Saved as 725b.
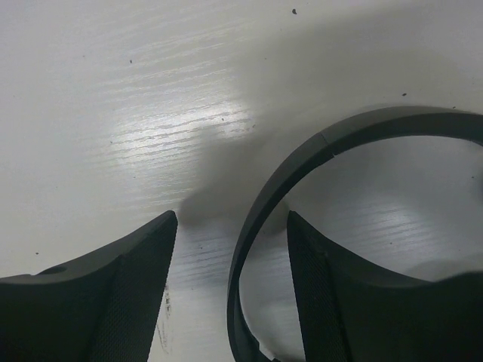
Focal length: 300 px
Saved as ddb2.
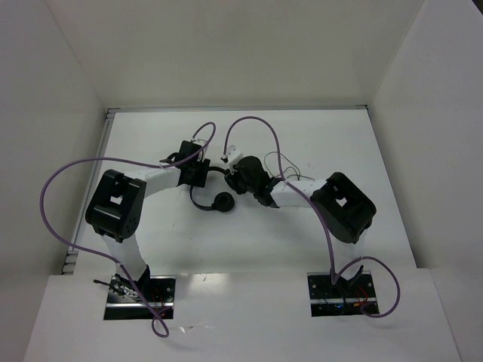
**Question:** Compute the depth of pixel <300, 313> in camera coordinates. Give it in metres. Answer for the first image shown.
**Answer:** 0.11 metres

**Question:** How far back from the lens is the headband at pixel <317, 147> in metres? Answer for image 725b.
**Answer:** 0.13 metres

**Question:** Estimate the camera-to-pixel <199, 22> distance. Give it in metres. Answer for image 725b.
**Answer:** 0.13 metres

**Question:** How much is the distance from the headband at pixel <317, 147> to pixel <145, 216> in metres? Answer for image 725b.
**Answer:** 0.09 metres

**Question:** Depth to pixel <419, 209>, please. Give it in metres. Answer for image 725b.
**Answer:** 0.15 metres

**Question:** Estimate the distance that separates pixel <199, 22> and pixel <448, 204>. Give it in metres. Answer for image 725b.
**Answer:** 0.15 metres

